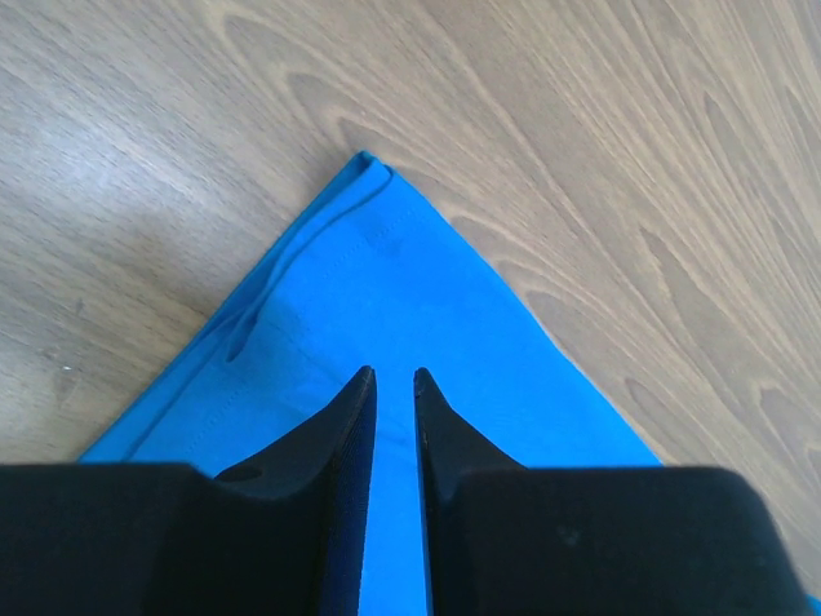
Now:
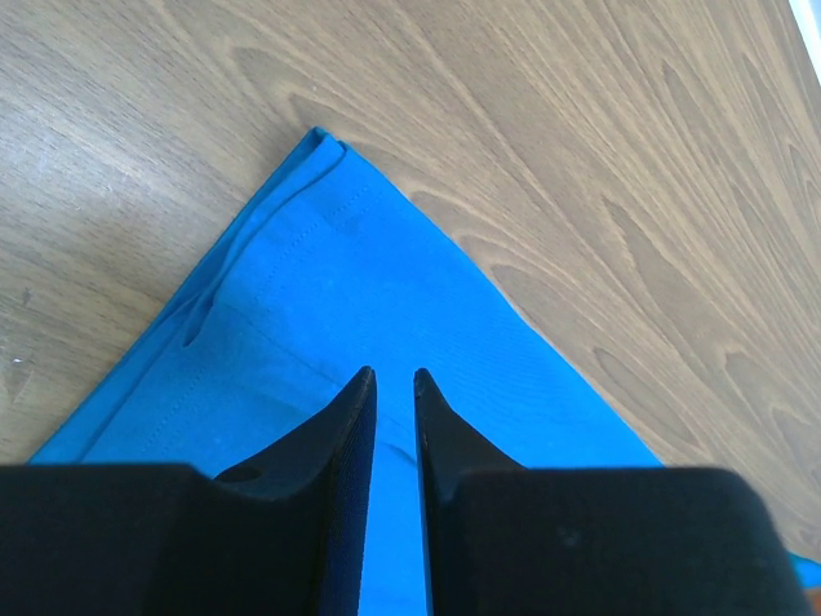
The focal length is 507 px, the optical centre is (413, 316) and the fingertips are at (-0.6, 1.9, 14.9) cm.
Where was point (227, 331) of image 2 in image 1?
[269, 348]
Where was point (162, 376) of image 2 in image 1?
[203, 388]
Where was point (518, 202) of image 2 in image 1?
[555, 229]
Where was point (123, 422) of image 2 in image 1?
[163, 432]
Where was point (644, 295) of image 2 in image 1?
[679, 326]
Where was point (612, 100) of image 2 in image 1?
[653, 130]
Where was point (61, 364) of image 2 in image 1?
[107, 373]
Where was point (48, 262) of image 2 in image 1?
[102, 274]
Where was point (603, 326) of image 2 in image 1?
[636, 356]
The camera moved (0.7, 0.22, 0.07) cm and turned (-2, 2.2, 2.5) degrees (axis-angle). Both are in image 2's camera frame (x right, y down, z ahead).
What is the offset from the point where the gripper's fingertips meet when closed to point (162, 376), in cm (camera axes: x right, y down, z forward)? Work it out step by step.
Match in image 1: (203, 388)
Lens distortion: small
Corrected for the turn = (203, 388) rotated by (2, -2.2, -2.5) degrees = (184, 381)
Parallax in x = 184 - 162 = 22 px
Pixels from centre = 184 - 413 = -229 px
Depth = (focal length * move right - pixels from centre * move ahead) / parallax = (507 * 0.7 - (-229) * 0.07) / 22 = (354.9 - (-16.03)) / 22 = 370.93 / 22 = 16.9 cm
Right of the camera = (x - centre x) * depth / focal length = (162 - 413) * 16.9 / 507 = -8.4 cm
Down from the camera = (y - centre y) * depth / focal length = (376 - 316) * 16.9 / 507 = 2.0 cm
Offset = (right, down, depth) - fingertips = (-8.4, 2.0, 16.9) - (-0.6, 1.9, 14.9) = (-7.8, 0.1, 2.0) cm
Would closing now pinch that exact spot? no
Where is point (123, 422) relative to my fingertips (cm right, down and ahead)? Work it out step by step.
Match in image 1: (163, 432)
Lens distortion: small
Corrected for the turn = (163, 432) rotated by (2, -2.2, -2.5) degrees = (145, 427)
Parallax in x = 145 - 123 = 22 px
Pixels from centre = 145 - 413 = -268 px
Depth = (focal length * move right - pixels from centre * move ahead) / parallax = (507 * 0.7 - (-268) * 0.07) / 22 = (354.9 - (-18.76)) / 22 = 373.66 / 22 = 17.0 cm
Right of the camera: about -9.9 cm
Down from the camera: about 3.6 cm
Offset = (right, down, depth) - fingertips = (-9.9, 3.6, 17.0) - (-0.6, 1.9, 14.9) = (-9.3, 1.7, 2.1) cm
Would closing now pinch that exact spot? no
